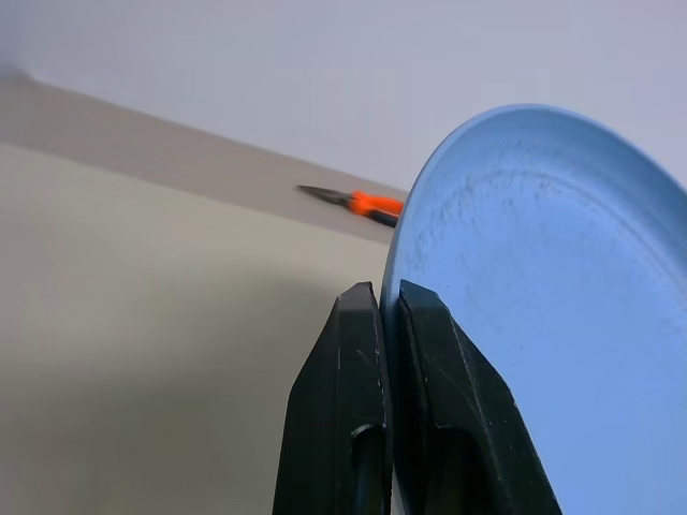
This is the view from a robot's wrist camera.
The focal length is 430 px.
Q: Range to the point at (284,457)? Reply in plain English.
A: In this image, the depth of the point at (284,457) is roughly 58 millimeters.
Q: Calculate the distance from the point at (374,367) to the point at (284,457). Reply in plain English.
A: The direct distance between the point at (374,367) and the point at (284,457) works out to 18 millimeters.
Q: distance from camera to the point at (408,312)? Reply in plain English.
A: The point at (408,312) appears at a camera distance of 79 millimeters.
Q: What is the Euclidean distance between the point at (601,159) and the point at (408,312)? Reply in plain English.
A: The real-world distance between the point at (601,159) and the point at (408,312) is approximately 145 millimeters.
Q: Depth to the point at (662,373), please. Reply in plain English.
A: The image puts the point at (662,373) at a depth of 161 millimeters.
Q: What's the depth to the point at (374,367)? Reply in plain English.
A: The point at (374,367) appears at a camera distance of 66 millimeters.
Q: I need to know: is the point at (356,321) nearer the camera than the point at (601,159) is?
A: yes
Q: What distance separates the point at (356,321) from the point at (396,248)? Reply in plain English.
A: As the crow flies, the point at (356,321) to the point at (396,248) is 26 millimeters.
